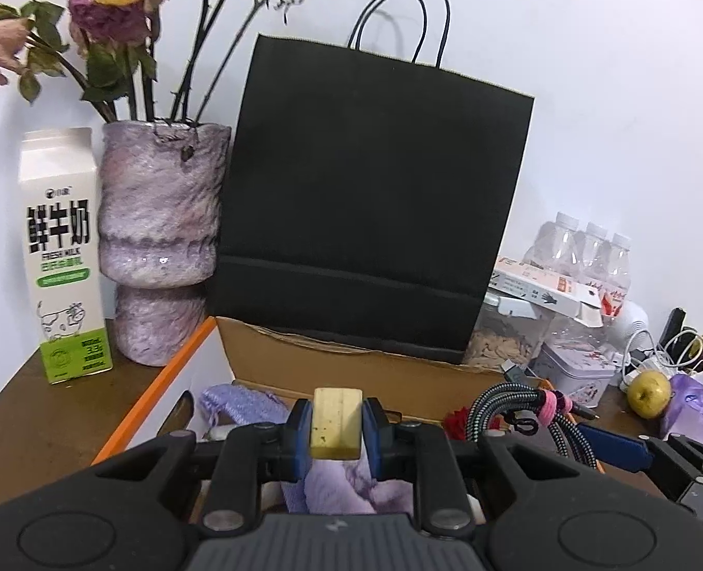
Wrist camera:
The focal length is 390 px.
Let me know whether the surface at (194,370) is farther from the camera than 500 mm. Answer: no
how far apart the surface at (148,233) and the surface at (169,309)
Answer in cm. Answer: 8.3 cm
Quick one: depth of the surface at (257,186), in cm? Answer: 31.1 cm
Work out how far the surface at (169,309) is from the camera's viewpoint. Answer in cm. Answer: 33.8 cm
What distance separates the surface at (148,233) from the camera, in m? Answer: 0.288 m
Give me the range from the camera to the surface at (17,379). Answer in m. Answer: 0.267 m
